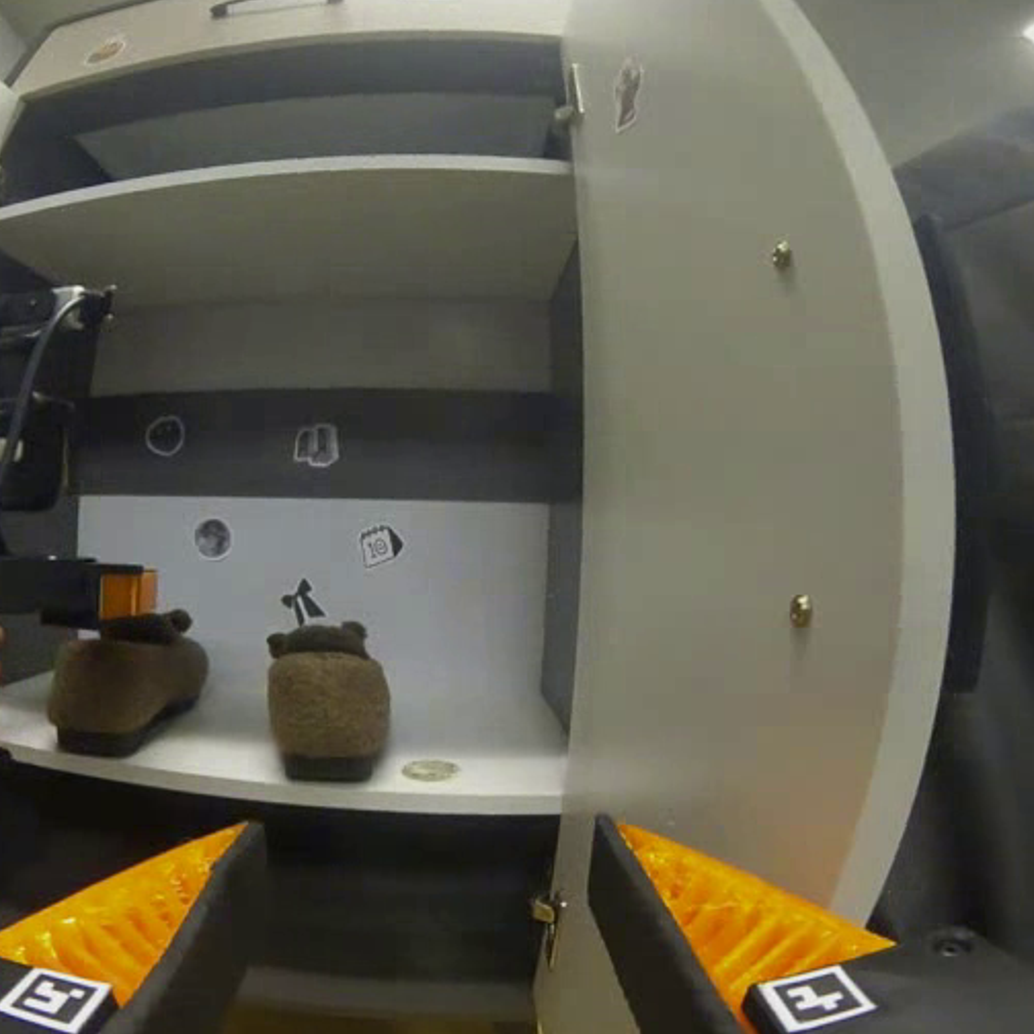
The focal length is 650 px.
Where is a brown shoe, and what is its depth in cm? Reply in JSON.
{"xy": [323, 682], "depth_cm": 38.0}
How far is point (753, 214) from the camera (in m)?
0.145
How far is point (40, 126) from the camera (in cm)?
41.1
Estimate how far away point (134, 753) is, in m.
0.403
